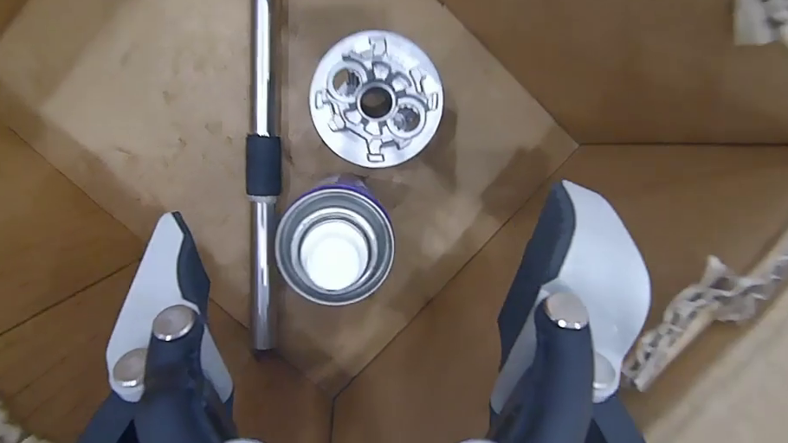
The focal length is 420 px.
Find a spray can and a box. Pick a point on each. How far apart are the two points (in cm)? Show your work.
Spray can: at (336, 243), depth ~ 18.7 cm
Box: at (644, 15), depth ~ 12.2 cm
Offset across the image ~ 12.7 cm
Depth offset = 18.7 - 12.2 = 6.5 cm
Total distance = sqrt(offset across the image**2 + depth offset**2) = sqrt(12.7**2 + 6.5**2) = 14.3 cm
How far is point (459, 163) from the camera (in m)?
0.245
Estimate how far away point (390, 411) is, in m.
0.202
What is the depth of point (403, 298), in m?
0.255
